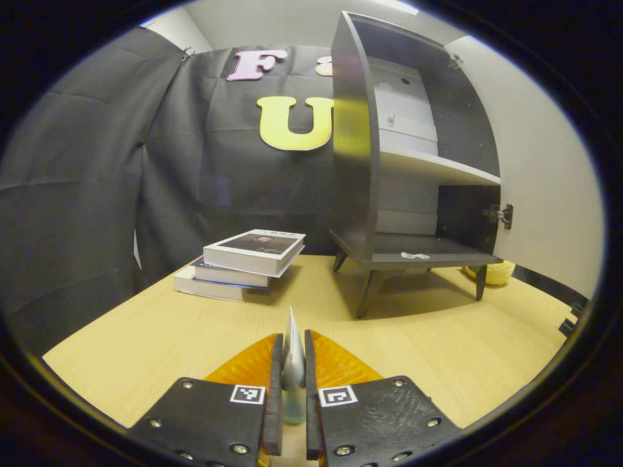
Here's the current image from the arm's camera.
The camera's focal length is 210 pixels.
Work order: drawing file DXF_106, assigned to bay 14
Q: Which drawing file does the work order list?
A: DXF_106
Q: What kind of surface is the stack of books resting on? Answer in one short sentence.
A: The books are resting on a light wood-coloured tabletop.
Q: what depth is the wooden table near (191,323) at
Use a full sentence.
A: The wooden table near (191,323) is at a depth of 29.2 cm.
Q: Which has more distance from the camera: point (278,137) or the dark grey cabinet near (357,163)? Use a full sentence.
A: Between point (278,137) and the dark grey cabinet near (357,163), the one that lies farther from the camera is point (278,137).
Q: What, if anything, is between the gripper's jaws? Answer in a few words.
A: A slim, pointed, pale object
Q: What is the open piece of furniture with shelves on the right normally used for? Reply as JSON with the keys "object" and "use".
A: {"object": "cabinet", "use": "storing things"}
